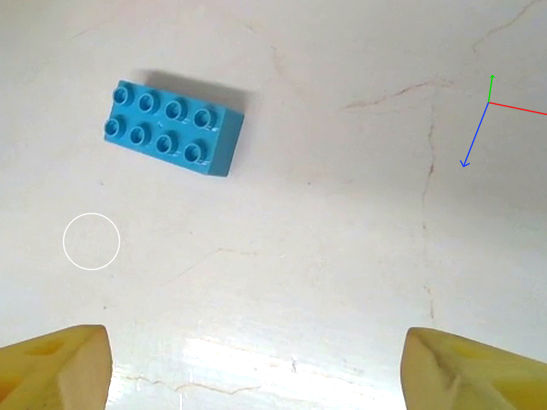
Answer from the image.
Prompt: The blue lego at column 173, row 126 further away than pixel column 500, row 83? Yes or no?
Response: yes

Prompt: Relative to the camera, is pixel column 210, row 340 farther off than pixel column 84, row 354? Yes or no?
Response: yes

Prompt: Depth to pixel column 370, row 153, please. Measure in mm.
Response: approximately 201mm

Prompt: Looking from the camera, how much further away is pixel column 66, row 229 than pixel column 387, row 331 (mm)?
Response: approximately 66mm

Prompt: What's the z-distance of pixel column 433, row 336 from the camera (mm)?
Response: approximately 89mm

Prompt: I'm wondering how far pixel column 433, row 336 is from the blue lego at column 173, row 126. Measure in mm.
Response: approximately 160mm

